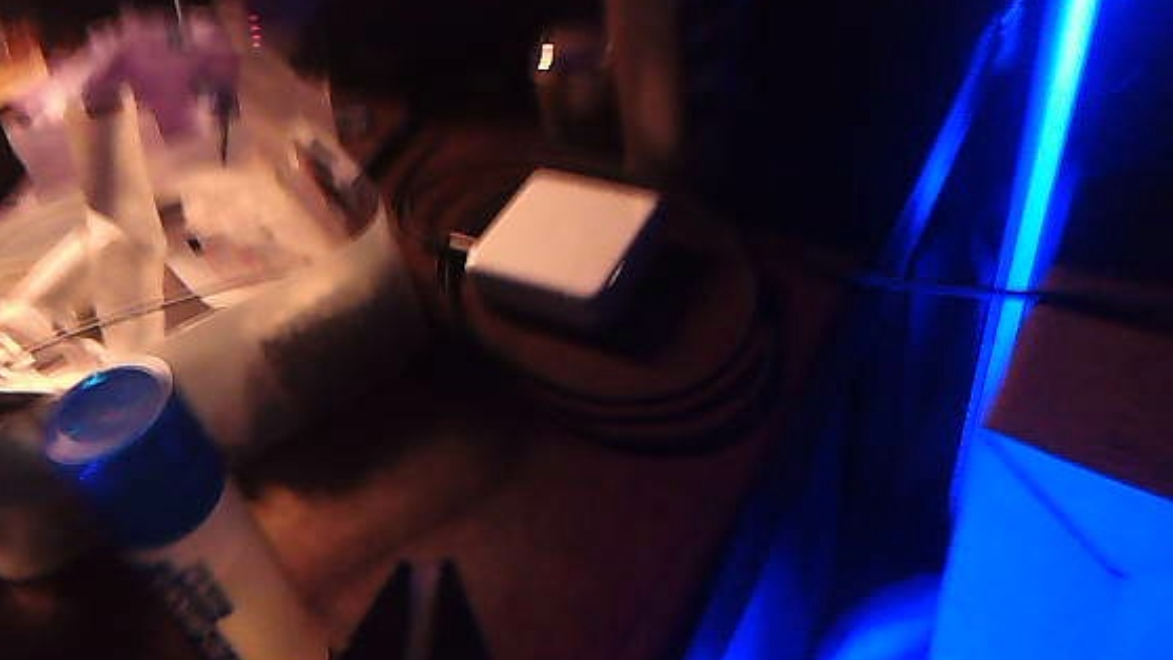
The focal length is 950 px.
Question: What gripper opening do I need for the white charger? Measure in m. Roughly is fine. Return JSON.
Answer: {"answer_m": 0.08}

